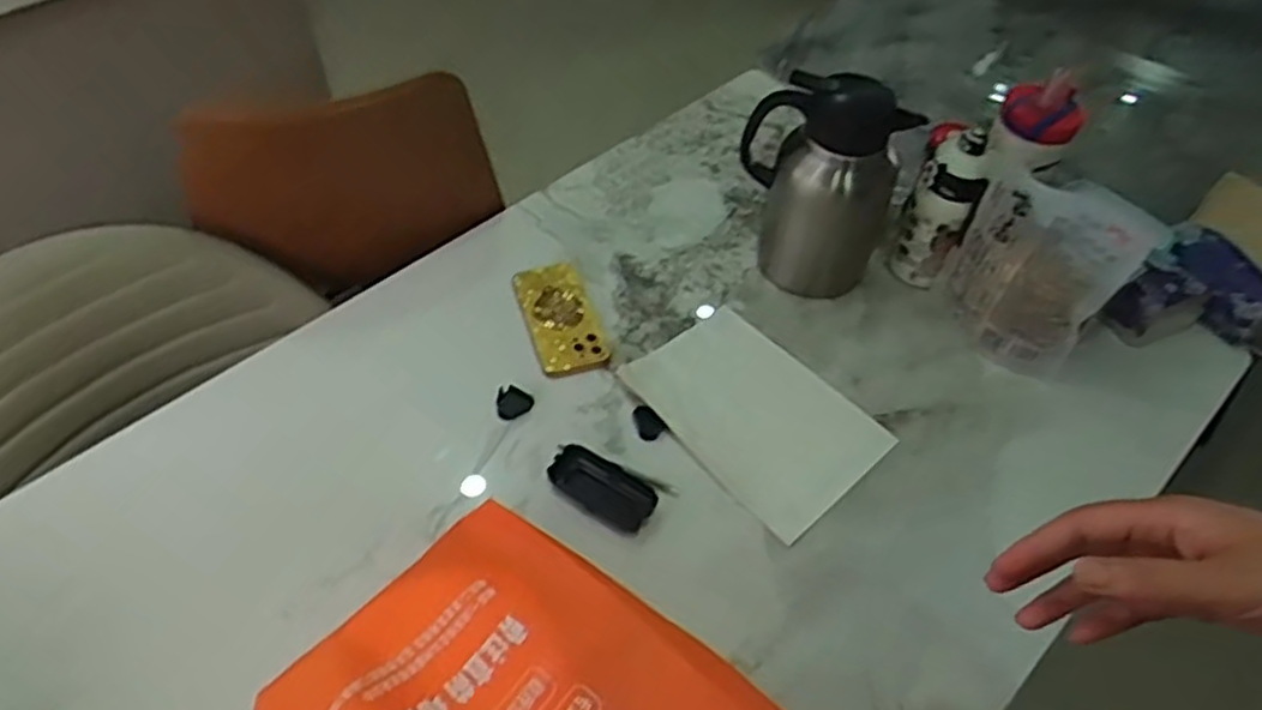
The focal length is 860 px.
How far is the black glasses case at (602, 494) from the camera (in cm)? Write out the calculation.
Edge pixels: (554, 458), (649, 517)
Actual size ~ 11.3 cm
Apparent size = sqrt((649 - 554)**2 + (517 - 458)**2) = 112 px
Distance from the camera = focal length * actual size / apparent size = 860 * 11.3 / 112 = 86.8 cm
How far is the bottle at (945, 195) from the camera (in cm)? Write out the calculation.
Edge pixels: (974, 126), (913, 286)
Actual size ~ 20.5 cm
Apparent size = sqrt((974 - 913)**2 + (286 - 126)**2) = 171 px
Distance from the camera = focal length * actual size / apparent size = 860 * 20.5 / 171 = 103.1 cm
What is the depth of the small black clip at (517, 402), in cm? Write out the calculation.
Edge pixels: (495, 402), (535, 402)
Actual size ~ 4.3 cm
Apparent size = 535 - 495 = 40 px
Distance from the camera = focal length * actual size / apparent size = 860 * 4.3 / 40 = 92.5 cm
